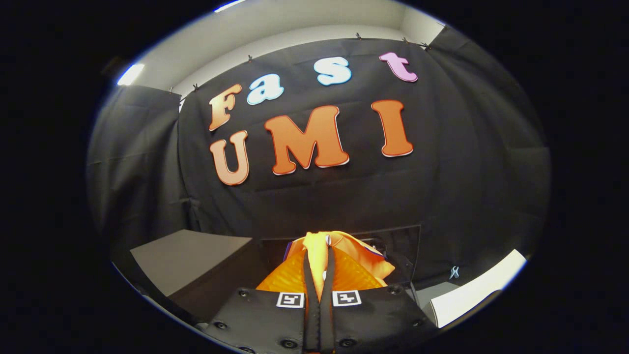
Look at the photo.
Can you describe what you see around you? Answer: I'm looking through a round fisheye view at a space hung with black cloth, with large colorful letters spelling "Fast UMI" on it. Below the letters, bright orange and yellow material shows behind my gripper, which has black-and-white square markers on it. A pale strip lies at the lower right, and lights glow on the ceiling.
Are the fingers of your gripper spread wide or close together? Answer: They are close together.
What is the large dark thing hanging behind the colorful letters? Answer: It is a black cloth backdrop.
Tell me how far it is between the orange garment @ (344, 267) and the spot at (300, 132). (in mm) Tell me briefly. Answer: Around 701 millimetres, point to point.
How far do you reckon the spot at (425, 177) is from the spot at (420, 148)? (in mm) Tell me briefly. Answer: I'd say 167 millimetres.
